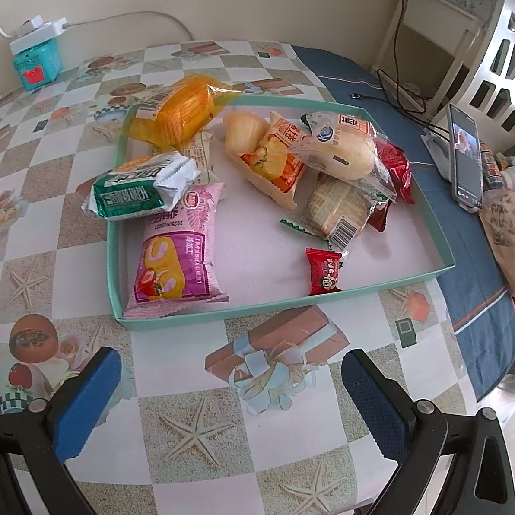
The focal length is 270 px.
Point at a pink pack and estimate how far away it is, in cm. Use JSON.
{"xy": [175, 277], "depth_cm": 15.2}
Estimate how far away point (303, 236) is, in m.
0.212
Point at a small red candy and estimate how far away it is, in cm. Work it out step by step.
Location: (323, 262)
Endpoints: (310, 271), (339, 269)
Apparent span = √((339 - 310)² + (271 - 269)²) = 29 px
Actual span ≈ 2.2 cm
Depth = focal length · actual span / apparent span = 270 · 2.2 / 29 = 20.5 cm
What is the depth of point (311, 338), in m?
0.181
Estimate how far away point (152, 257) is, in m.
0.157
